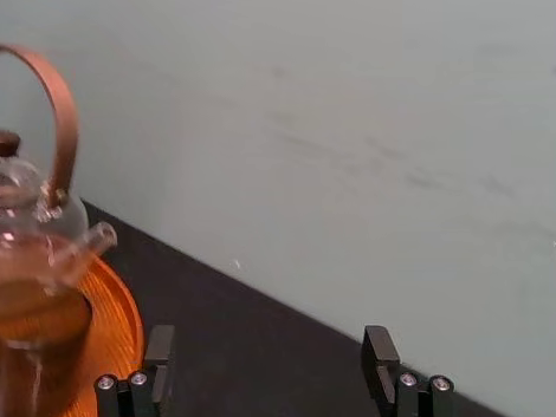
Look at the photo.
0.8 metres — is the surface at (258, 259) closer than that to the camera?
Yes.
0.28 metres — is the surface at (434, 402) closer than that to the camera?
Yes.
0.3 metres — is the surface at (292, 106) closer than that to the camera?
No.
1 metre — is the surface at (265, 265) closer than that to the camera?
Yes.
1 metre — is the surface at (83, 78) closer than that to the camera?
Yes.
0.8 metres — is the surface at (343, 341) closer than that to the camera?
Yes.
